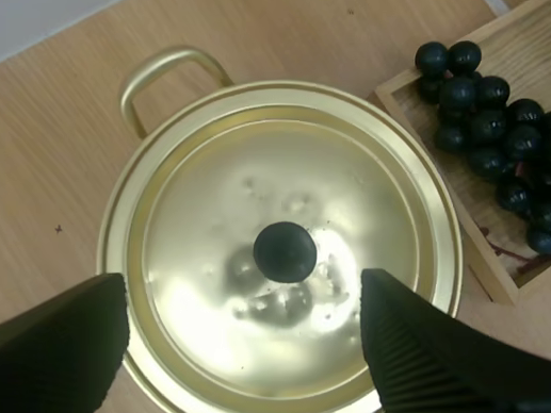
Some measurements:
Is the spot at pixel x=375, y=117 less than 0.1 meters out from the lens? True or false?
False
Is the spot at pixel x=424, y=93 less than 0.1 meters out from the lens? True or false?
False
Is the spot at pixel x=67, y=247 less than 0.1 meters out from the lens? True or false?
False
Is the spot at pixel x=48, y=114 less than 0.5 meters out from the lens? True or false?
True
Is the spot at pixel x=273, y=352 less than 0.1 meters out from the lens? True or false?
False
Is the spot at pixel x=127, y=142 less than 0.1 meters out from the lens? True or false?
False
